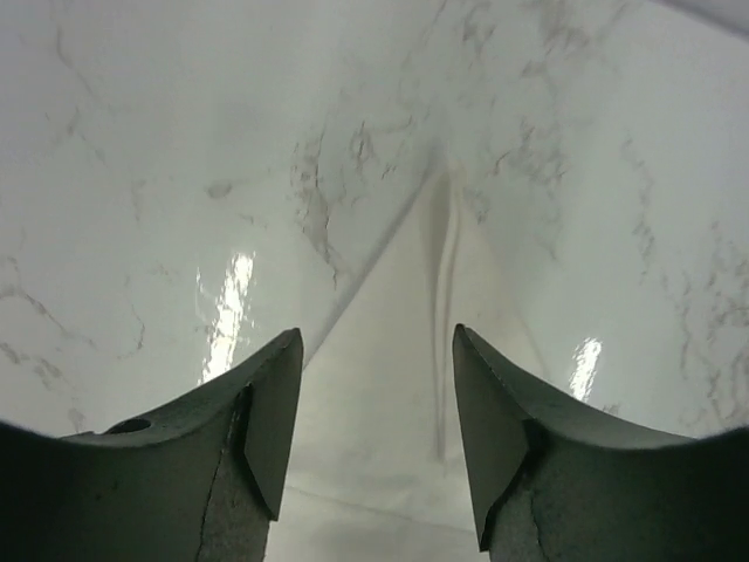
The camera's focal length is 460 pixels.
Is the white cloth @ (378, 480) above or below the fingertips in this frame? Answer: below
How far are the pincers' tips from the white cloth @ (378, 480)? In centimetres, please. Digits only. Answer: 15.5
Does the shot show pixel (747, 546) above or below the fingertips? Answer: below
